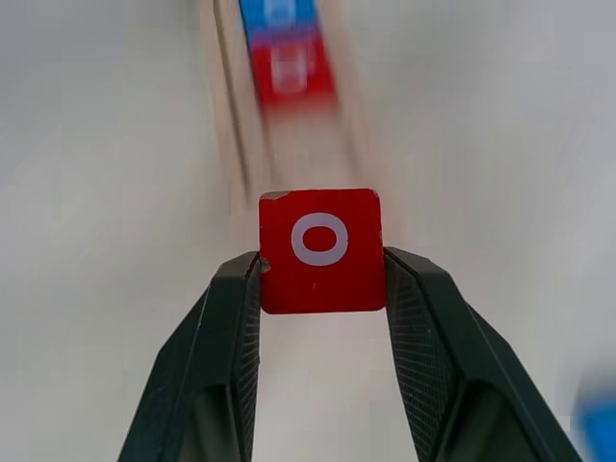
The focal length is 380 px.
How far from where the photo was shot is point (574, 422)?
14.5 cm

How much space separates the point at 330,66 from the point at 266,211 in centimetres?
8.8

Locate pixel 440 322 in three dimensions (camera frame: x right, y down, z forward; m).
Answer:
(0.023, 0.016, 0.065)

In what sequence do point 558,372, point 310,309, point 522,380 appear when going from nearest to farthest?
point 522,380 < point 310,309 < point 558,372

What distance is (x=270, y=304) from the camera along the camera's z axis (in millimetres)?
97

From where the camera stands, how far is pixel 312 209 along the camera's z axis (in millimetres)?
99

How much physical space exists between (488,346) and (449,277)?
0.65 inches

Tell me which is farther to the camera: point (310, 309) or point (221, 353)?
point (310, 309)

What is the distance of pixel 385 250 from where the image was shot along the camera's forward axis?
100 millimetres

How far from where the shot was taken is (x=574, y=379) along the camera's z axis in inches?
5.90

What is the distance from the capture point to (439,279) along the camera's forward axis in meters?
0.075

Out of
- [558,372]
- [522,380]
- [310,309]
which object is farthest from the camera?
[558,372]

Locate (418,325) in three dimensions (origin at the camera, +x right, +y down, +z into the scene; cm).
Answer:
(2.2, 1.8, 7.2)

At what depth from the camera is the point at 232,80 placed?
15.3cm

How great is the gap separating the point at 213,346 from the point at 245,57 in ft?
0.426

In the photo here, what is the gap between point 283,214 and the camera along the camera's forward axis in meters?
0.100

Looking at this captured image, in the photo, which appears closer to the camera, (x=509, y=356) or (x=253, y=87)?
(x=509, y=356)

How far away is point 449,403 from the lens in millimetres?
60

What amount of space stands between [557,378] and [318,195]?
0.129 m

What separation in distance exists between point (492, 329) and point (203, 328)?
0.167 ft

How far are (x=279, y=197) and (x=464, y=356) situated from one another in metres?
0.059

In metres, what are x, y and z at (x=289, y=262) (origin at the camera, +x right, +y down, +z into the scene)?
(-0.003, 0.008, 0.097)

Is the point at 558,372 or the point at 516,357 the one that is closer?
the point at 516,357
